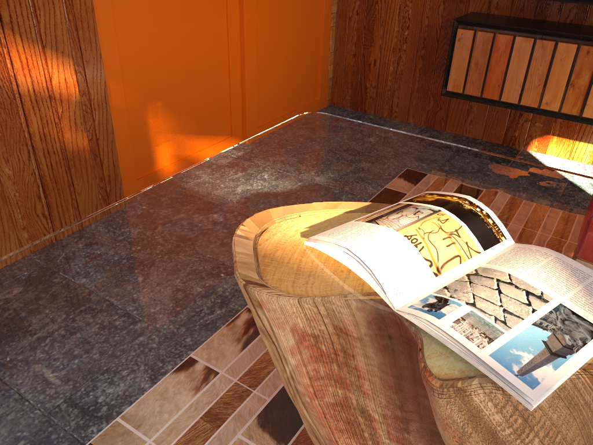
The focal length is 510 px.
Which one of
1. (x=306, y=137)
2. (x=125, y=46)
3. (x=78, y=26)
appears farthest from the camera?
(x=125, y=46)

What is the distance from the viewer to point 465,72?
2631 mm

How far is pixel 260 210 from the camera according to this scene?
97 cm

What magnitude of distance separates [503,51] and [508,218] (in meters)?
1.83

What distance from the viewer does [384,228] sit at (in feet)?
2.74

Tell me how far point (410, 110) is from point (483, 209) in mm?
2442

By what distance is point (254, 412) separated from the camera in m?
0.57

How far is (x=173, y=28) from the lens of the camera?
2.21 meters

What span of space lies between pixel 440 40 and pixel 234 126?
1285 mm

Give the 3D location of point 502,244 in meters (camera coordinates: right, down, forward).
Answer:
(0.35, 0.04, 0.87)

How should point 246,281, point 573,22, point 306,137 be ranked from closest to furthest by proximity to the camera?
point 246,281 < point 306,137 < point 573,22

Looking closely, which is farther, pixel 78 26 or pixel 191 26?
pixel 191 26

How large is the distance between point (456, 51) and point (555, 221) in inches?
74.3

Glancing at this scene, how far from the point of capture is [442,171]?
114 centimetres

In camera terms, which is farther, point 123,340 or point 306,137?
point 306,137

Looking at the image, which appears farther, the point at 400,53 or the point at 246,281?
the point at 400,53

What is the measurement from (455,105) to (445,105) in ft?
0.21

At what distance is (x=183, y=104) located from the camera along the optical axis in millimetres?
2402

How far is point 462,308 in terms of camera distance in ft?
2.30

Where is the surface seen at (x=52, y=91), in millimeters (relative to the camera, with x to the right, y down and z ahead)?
(-844, -452, 1776)

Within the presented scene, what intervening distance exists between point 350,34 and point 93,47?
1.83 meters

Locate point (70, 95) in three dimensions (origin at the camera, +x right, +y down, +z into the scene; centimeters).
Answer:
(-81, -45, 184)

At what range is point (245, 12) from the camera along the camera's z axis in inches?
98.7
